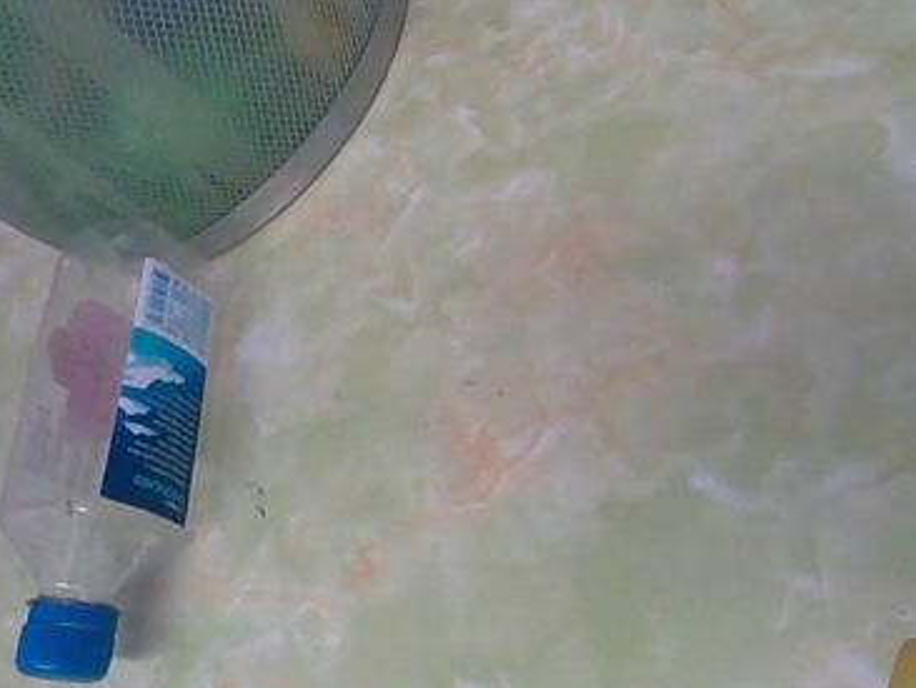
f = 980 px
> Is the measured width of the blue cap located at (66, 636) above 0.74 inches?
Yep.
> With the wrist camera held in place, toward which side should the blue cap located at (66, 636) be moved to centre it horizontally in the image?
right
